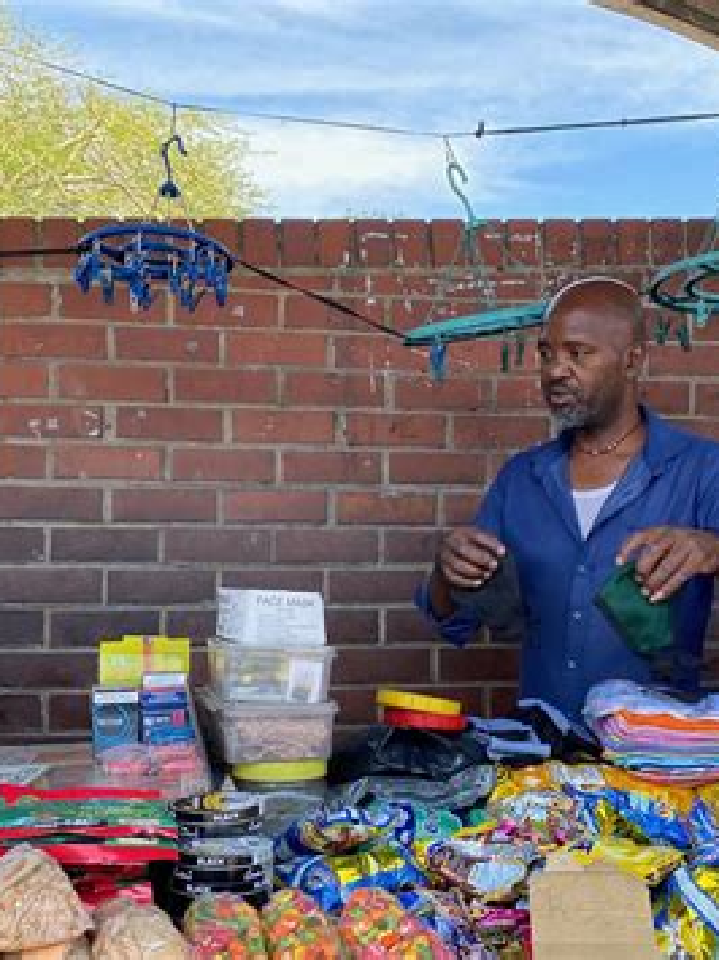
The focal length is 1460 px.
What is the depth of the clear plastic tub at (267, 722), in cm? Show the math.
Edges: (201, 723), (334, 737)
Real size ≈ 21.3 cm
Size in pixels = sqrt((334 - 201)^2 + (737 - 723)^2) = 134 px
Depth = focal length * real size / size in pixels = 1460 * 21.3 / 134 = 232.1 cm
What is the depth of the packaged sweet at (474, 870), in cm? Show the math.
Edges: (424, 856), (535, 863)
Real size ≈ 14.8 cm
Size in pixels = sqrt((535 - 424)^2 + (863 - 856)^2) = 111 px
Depth = focal length * real size / size in pixels = 1460 * 14.8 / 111 = 194.7 cm
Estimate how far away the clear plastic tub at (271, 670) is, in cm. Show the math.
Edges: (208, 669), (330, 677)
Real size ≈ 20.0 cm
Size in pixels = sqrt((330 - 208)^2 + (677 - 669)^2) = 122 px
Depth = focal length * real size / size in pixels = 1460 * 20.0 / 122 = 239.3 cm
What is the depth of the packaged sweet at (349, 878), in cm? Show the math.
Edges: (283, 884), (418, 866)
Real size ≈ 18.1 cm
Size in pixels = sqrt((418 - 283)^2 + (884 - 866)^2) = 136 px
Depth = focal length * real size / size in pixels = 1460 * 18.1 / 136 = 194.3 cm
